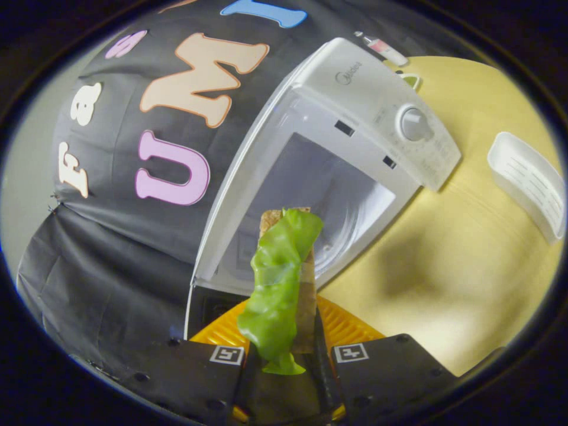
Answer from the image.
Which one's further back, the white microwave @ (354, 100) or the spot at (410, 245)?

spot at (410, 245)

Depth order question: does the spot at (278, 232) come after the spot at (336, 347) going away from the camera?

yes

Verify: the spot at (163, 328) has smaller depth from the camera than the spot at (437, 171).

no

